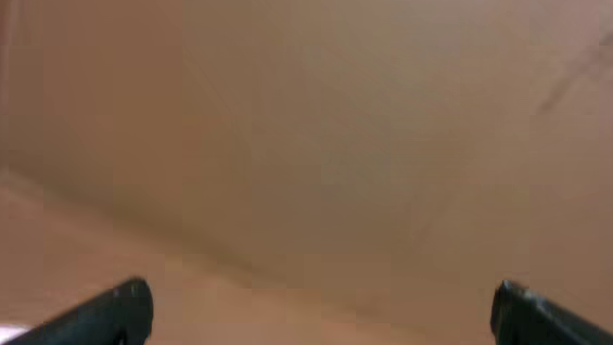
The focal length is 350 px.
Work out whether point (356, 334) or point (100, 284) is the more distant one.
point (356, 334)

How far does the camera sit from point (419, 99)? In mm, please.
561 millimeters

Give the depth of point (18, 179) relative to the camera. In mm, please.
675 millimeters

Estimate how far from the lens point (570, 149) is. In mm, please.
582 millimeters

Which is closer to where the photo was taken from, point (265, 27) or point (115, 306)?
point (115, 306)

